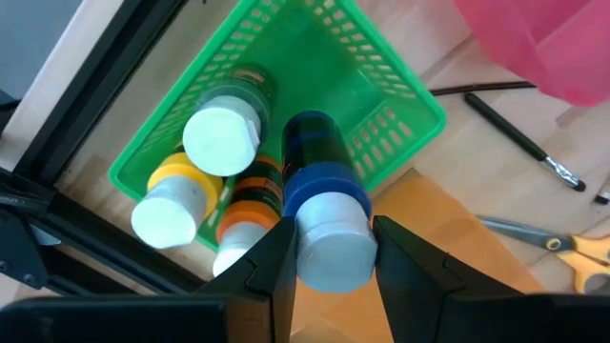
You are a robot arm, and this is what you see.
What's the distance between pixel column 98, row 178 and the blue paint bottle at column 324, row 214?
a. 8.2 inches
b. 16.4 inches
c. 33.0 inches
d. 4.1 inches
a

Need the farther of the blue paint bottle at column 324, row 214 and pixel column 90, row 242 from the camera.
a. the blue paint bottle at column 324, row 214
b. pixel column 90, row 242
b

Compute the depth of pixel column 98, row 178 in camera coordinates.
a. 21.2 inches
b. 9.0 inches
c. 5.8 inches
d. 13.8 inches
b

Distance of pixel column 312, row 25 from the lens?
a. 25.5 inches
b. 13.6 inches
c. 7.3 inches
c

In terms of depth, which comes first from the camera: pixel column 169, row 15 or pixel column 171, row 104?
a. pixel column 169, row 15
b. pixel column 171, row 104
b

distance camera pixel column 60, row 144
a. 12.9 inches
b. 7.7 inches
b

